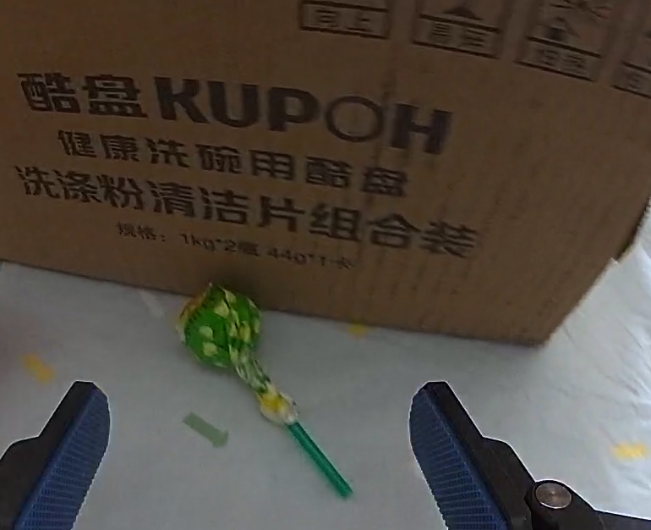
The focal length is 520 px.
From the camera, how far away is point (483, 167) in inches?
4.47

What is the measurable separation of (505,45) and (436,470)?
0.278 ft

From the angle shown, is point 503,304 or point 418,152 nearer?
point 418,152

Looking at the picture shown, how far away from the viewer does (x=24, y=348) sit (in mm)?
160

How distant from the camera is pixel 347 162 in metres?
0.118

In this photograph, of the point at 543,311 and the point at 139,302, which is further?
the point at 139,302

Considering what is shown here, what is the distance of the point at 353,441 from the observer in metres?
0.152

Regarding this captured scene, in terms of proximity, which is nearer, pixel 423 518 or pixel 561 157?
pixel 561 157

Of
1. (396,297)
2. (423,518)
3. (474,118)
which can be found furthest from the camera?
(396,297)

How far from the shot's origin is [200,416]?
6.04 inches

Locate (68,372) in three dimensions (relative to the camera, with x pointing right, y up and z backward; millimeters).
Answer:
(-85, -37, -157)

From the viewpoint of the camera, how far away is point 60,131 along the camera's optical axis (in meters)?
0.120

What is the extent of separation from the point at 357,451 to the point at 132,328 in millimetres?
86

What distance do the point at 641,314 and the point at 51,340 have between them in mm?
230

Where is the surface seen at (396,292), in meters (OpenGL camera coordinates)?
(0.022, -0.008, -0.158)

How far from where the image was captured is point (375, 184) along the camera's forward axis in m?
0.123

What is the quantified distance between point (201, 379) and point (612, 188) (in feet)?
0.432

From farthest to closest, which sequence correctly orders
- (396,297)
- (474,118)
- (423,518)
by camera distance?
(396,297) > (423,518) > (474,118)

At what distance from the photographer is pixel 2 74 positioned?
105 millimetres

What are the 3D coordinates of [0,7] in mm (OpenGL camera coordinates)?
(-71, 58, -90)

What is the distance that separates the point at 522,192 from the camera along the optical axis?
0.118m

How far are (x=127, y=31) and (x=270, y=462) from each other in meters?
0.121

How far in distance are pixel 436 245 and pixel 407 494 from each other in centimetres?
7.3
